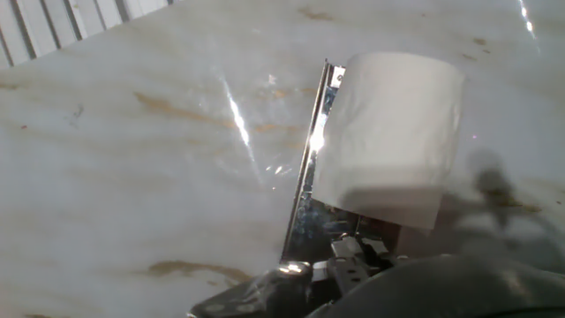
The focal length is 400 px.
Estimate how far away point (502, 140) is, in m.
0.361
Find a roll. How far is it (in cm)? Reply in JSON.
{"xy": [391, 131], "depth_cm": 25.4}
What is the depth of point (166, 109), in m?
0.364
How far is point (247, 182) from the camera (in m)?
0.364
